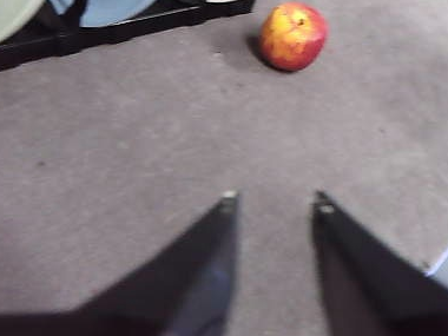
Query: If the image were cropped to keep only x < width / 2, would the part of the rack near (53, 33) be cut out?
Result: no
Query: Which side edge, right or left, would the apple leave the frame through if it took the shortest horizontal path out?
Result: right
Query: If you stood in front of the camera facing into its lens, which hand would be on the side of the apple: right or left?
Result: left
